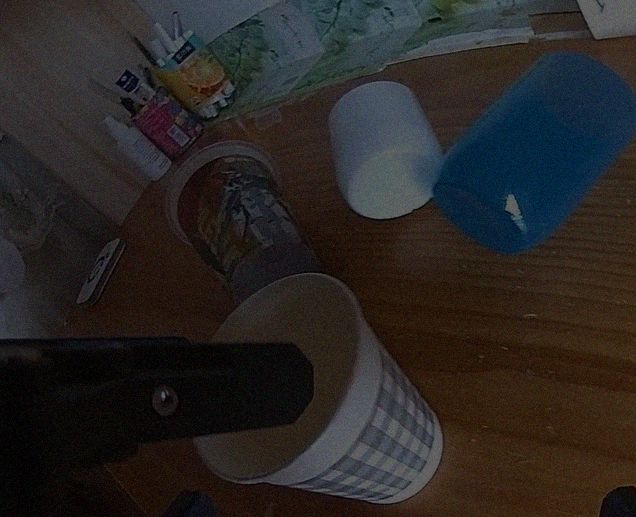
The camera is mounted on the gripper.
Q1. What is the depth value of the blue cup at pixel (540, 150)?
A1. About 17.5 cm

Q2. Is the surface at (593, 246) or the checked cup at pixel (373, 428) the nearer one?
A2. The checked cup at pixel (373, 428)

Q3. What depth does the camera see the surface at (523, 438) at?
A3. About 15.5 cm

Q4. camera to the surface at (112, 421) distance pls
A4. About 6.0 cm

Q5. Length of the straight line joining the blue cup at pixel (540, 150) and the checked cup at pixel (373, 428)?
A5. About 13.2 cm

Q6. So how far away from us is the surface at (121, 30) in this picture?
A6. About 64.5 cm

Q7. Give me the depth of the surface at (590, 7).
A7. About 26.0 cm

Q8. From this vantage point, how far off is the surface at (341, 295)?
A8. About 14.1 cm

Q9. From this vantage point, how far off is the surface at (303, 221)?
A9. About 34.1 cm

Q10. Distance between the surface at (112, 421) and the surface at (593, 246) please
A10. About 20.5 cm

